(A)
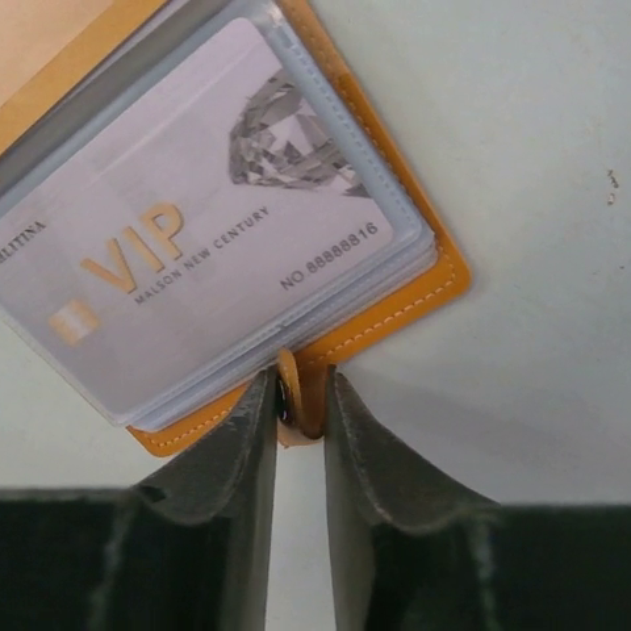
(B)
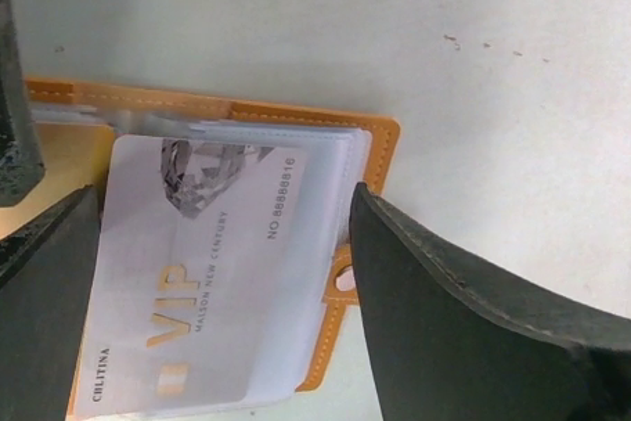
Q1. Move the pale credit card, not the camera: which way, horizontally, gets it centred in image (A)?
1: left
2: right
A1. 2

